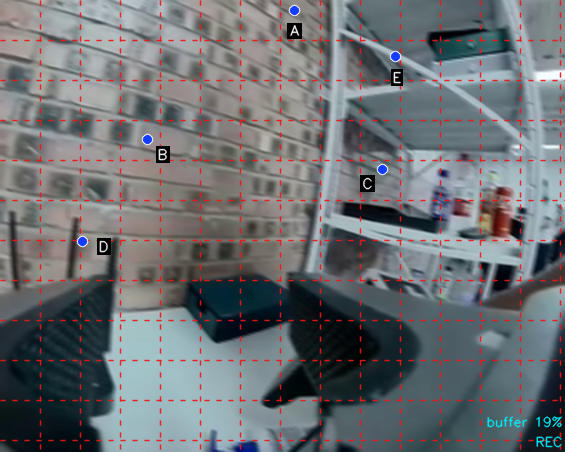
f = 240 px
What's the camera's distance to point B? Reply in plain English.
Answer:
It's about 40.2 centimetres away.
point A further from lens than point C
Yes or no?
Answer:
no
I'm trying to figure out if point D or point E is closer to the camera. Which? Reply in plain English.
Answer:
Point D is closer to the camera.
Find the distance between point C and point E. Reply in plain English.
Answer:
The distance is about 71.6 centimetres.
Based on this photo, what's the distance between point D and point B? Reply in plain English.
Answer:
It's about 24.5 centimetres.
